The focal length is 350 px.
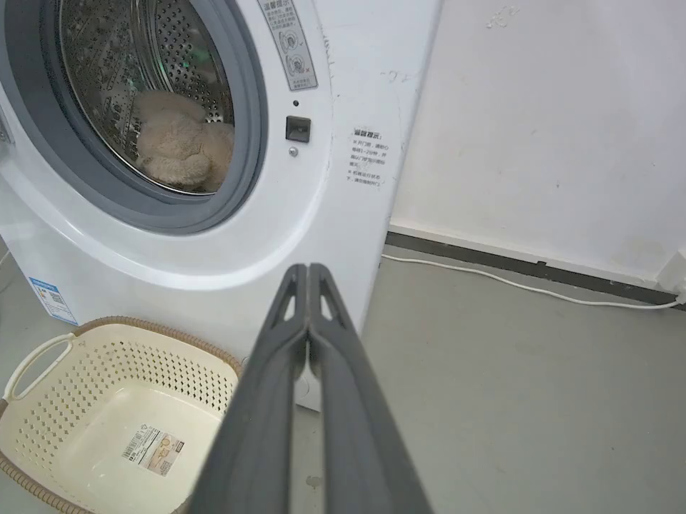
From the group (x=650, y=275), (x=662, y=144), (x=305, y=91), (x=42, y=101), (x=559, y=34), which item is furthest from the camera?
(x=650, y=275)

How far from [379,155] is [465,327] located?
0.61m

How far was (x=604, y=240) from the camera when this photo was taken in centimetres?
85.6

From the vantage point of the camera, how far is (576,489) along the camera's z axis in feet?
1.88

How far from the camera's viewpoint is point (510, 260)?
934mm

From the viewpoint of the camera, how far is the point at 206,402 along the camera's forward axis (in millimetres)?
565

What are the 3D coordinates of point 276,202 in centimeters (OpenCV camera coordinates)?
(-7.2, -5.9, 36.8)

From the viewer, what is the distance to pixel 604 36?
2.100 ft

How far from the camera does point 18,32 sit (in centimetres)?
33.0

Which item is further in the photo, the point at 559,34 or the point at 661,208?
the point at 661,208

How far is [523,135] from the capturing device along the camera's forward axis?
0.77 m

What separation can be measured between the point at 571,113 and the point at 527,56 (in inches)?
5.65

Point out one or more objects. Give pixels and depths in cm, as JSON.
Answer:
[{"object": "plush", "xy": [179, 145], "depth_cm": 54.9}]

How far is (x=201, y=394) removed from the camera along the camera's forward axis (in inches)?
22.02

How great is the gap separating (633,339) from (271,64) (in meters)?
0.95

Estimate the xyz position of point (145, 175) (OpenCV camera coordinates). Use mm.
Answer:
(-305, -126, 506)

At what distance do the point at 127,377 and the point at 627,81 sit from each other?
1042mm

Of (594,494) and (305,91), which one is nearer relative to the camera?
(305,91)
